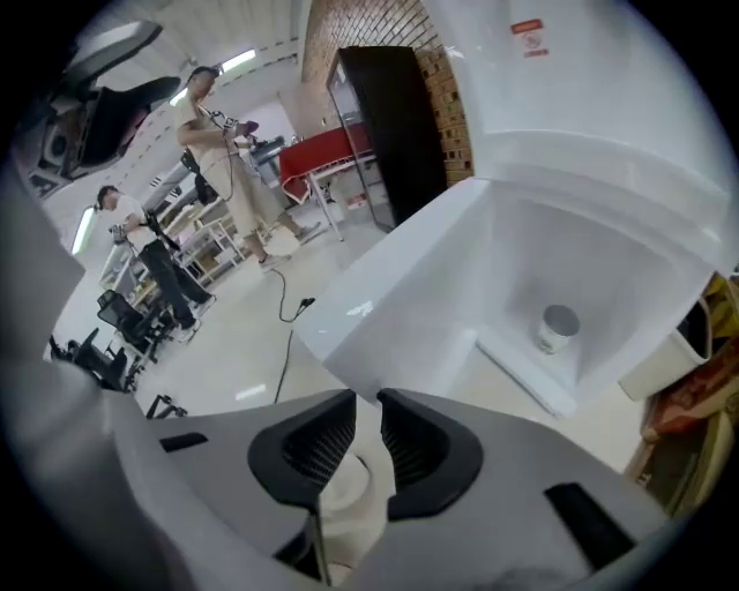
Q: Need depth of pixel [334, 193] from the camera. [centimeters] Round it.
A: Approximately 128 cm
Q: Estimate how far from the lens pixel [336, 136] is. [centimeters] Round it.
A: Approximately 88 cm
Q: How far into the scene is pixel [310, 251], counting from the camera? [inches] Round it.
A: Approximately 53 in
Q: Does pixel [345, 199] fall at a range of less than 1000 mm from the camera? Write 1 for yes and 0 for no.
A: 0
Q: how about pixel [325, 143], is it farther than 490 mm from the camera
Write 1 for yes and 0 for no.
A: 1
